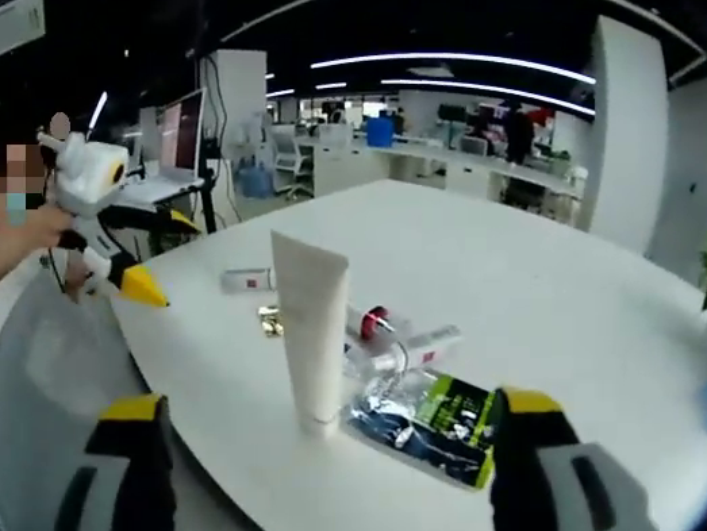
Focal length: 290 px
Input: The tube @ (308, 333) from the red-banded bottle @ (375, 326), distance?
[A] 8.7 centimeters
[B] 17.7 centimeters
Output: [B]
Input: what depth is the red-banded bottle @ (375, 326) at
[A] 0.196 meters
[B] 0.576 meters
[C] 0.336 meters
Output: [C]
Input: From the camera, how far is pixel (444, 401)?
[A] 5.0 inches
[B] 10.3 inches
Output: [B]
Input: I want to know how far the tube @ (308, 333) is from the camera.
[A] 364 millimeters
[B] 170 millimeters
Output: [B]
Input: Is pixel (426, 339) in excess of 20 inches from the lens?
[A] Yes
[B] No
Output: [B]
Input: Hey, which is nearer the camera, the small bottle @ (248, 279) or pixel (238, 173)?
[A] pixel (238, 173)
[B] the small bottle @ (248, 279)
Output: [B]
